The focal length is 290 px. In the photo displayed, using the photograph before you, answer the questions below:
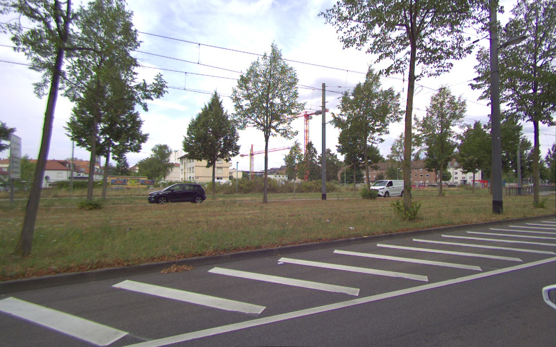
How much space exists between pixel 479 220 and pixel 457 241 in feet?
11.8

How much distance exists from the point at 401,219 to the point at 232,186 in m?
34.6

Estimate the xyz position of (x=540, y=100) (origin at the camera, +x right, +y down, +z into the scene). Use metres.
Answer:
(11.84, -3.27, 12.95)

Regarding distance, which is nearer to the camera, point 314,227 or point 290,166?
point 314,227

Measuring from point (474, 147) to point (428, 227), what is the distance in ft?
101

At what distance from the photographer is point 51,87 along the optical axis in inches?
197

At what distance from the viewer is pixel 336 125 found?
24426 mm

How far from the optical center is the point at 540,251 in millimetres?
5913

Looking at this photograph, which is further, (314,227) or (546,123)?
(546,123)

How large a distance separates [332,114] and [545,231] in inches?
692

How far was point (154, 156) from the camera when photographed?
7250 cm

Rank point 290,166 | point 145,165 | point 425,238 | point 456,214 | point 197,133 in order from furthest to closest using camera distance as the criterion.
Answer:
1. point 145,165
2. point 290,166
3. point 197,133
4. point 456,214
5. point 425,238

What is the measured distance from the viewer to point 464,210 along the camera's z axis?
11.9m

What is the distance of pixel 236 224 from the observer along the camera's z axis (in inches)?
314

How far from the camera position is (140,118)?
2750 cm

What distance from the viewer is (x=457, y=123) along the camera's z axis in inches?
1091

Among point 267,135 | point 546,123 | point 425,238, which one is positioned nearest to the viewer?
point 425,238

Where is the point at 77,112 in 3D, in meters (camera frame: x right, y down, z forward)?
(-17.35, -5.18, 24.39)

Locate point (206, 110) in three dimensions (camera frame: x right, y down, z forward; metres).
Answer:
(-7.80, -6.55, 29.98)

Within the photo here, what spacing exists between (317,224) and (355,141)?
32009 mm

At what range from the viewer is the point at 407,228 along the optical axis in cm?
768

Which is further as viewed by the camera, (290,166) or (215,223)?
(290,166)

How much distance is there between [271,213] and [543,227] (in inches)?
350
